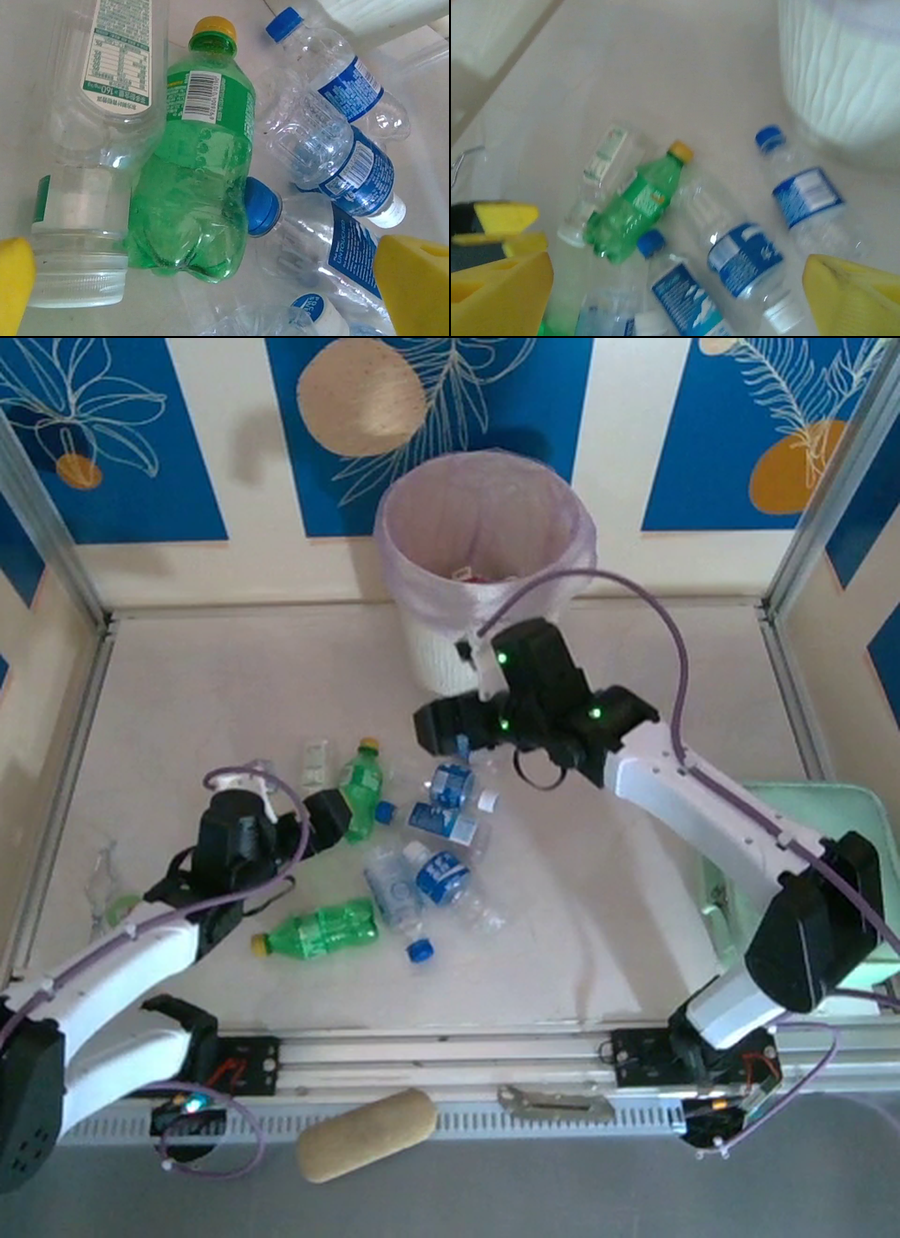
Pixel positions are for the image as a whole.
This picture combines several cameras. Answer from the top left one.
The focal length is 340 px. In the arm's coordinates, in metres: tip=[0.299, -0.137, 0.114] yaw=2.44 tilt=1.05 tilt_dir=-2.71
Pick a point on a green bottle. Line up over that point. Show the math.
Green bottle: at (201, 172)
Going straight down, the gripper lands at: (120, 266)
Offset right in the picture: about 0.033 m
Offset up in the picture: about 0.042 m
Picture right, in the arm's axes = (cos(yaw), sin(yaw)) = (cos(2.44), sin(2.44)) = (-0.764, 0.645)
Picture up, in the arm's axes = (-sin(yaw), cos(yaw)) = (-0.645, -0.764)
Move = offset right * picture right + offset up * picture up = 0.033 * (-0.764, 0.645) + 0.042 * (-0.645, -0.764) = (-0.052, -0.011) m
New position = tip + move = (0.299, -0.137) + (-0.052, -0.011) = (0.247, -0.148) m
Length of the move = sqrt((-0.052)^2 + (-0.011)^2) = 0.053 m
Lined up to begin with (within 0.02 m)? 0.053 >= 0.02, so no
